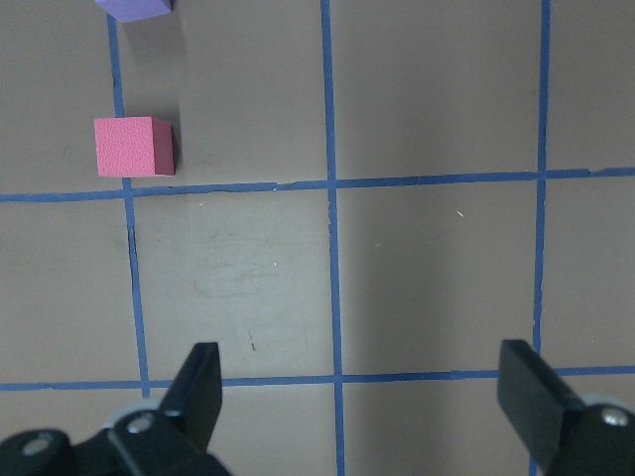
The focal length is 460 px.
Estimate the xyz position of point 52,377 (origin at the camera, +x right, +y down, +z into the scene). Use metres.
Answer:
(-0.340, 0.176, 0.574)

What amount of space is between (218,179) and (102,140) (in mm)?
126

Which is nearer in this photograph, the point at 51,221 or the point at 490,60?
the point at 490,60

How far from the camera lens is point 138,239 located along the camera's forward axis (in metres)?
0.549

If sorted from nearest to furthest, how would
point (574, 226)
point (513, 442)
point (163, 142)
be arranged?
point (163, 142) → point (574, 226) → point (513, 442)

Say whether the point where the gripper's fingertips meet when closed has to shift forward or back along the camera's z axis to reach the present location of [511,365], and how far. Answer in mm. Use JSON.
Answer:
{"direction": "back", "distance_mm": 25}

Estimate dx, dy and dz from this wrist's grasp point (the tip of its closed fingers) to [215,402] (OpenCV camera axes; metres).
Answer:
(-0.044, 0.010, -0.022)

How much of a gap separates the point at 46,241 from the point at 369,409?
43.9 cm

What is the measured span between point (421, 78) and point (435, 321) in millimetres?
282

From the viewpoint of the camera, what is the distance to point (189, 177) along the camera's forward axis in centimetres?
53.7

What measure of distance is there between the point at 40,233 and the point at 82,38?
0.231 metres

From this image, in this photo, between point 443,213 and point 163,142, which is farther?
point 443,213

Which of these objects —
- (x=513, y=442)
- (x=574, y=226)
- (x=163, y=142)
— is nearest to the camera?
(x=163, y=142)

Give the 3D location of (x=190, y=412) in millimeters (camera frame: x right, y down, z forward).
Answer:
(-33, 43, 112)

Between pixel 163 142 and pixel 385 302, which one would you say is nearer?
pixel 163 142

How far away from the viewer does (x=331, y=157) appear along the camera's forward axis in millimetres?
531

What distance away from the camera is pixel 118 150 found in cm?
47.5

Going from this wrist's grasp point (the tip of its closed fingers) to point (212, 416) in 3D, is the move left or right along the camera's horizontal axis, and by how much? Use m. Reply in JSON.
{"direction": "left", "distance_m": 0.044}

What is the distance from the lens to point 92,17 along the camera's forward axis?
1.690 feet

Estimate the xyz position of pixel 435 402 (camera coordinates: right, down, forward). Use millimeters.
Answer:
(134, 204, 569)

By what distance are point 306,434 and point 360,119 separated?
0.389 metres

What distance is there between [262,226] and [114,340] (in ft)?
0.760

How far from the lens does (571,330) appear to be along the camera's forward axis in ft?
1.815

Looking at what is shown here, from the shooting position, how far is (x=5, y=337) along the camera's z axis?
569 mm

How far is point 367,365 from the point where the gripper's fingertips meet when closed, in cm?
42.4

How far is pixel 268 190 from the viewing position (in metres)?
0.538

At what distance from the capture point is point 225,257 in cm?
55.0
